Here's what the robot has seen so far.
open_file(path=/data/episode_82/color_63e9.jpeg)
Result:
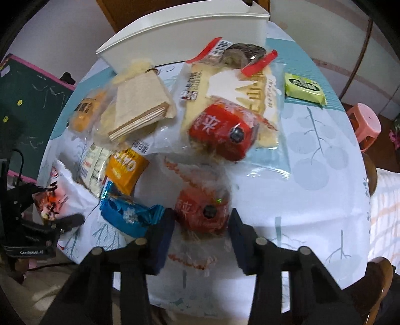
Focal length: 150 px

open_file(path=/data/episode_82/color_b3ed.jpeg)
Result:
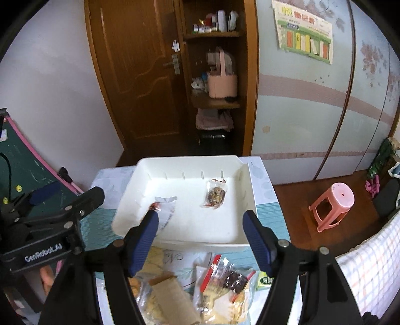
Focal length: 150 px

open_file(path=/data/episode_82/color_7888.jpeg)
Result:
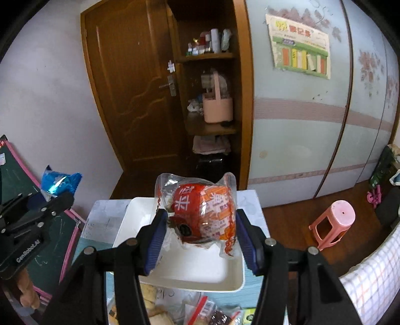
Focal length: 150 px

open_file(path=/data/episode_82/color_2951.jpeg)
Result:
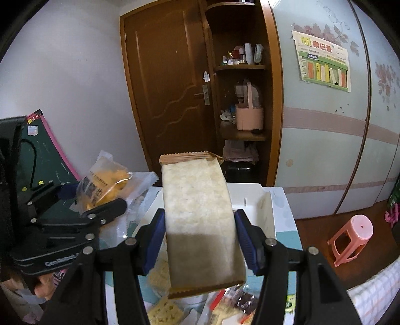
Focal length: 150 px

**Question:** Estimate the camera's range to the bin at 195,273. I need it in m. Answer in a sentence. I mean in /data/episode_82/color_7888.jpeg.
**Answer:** Along the camera's viewing axis, the bin at 195,273 is 0.327 m out.

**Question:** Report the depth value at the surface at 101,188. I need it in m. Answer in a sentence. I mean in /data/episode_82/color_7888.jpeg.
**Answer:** The estimated depth of the surface at 101,188 from the camera is 1.260 m.

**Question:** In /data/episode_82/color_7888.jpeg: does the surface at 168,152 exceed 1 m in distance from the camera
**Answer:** yes

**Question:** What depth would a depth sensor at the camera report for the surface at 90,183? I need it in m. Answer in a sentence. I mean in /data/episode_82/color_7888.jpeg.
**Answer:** Seen from the camera, the surface at 90,183 lies at a depth of 1.114 m.

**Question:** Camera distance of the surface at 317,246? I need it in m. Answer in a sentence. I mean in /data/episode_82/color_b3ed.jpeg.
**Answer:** From where the picture was taken, the surface at 317,246 is about 0.787 m away.

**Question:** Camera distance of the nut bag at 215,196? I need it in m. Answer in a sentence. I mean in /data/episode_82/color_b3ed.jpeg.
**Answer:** The z-distance from the camera to the nut bag at 215,196 is 0.401 m.

